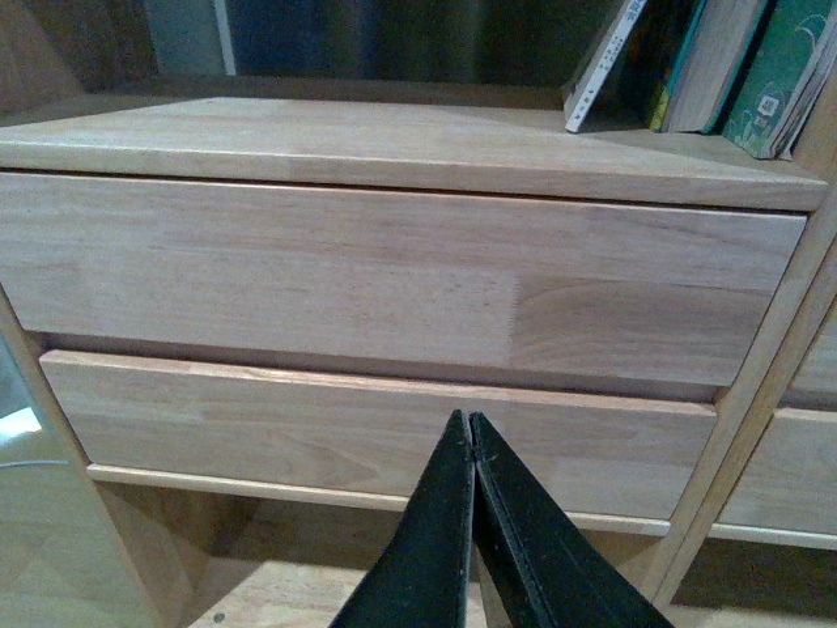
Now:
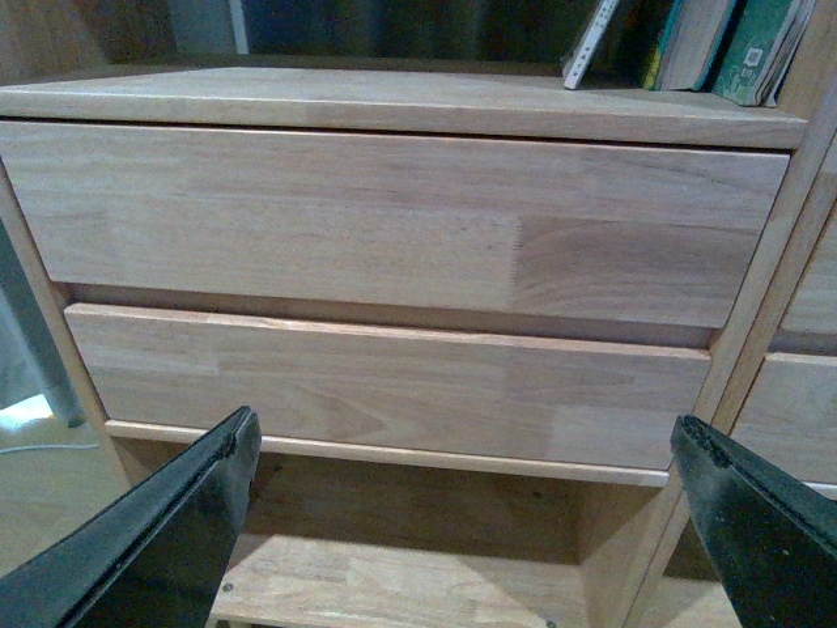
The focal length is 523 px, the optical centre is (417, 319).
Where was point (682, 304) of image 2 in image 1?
[687, 362]
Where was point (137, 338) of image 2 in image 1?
[117, 386]
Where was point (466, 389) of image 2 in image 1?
hidden
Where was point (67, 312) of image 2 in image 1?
[42, 360]
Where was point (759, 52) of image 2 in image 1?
[774, 102]
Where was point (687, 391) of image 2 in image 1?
[691, 446]
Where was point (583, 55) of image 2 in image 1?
[587, 98]
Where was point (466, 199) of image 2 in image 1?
[461, 257]
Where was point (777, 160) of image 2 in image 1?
[793, 222]
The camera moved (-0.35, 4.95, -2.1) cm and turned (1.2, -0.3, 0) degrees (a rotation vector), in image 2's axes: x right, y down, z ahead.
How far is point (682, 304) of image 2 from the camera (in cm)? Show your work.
In image 1: (687, 362)
Lens distortion: small
Without the rotation = (687, 362) rotated by (-1.2, 0.3, 0) degrees = (691, 373)
Shift in y = 373 - 304 = 69 px
Pixels from centre = 373 - 319 = 54 px
Depth = (focal length * move down - pixels from centre * move ahead) / shift = (523 * 4.95 - 54 * (-2.1)) / 69 = (2588.85 - (-113.4)) / 69 = 2702.25 / 69 = 39.2 cm
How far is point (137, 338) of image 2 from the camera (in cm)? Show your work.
In image 1: (117, 386)
Lens distortion: small
Without the rotation = (117, 386) rotated by (-1.2, 0.3, 0) degrees = (120, 397)
Shift in y = 397 - 338 = 59 px
Pixels from centre = 397 - 319 = 78 px
Depth = (focal length * move down - pixels from centre * move ahead) / shift = (523 * 4.95 - 78 * (-2.1)) / 59 = (2588.85 - (-163.8)) / 59 = 2752.65 / 59 = 46.7 cm
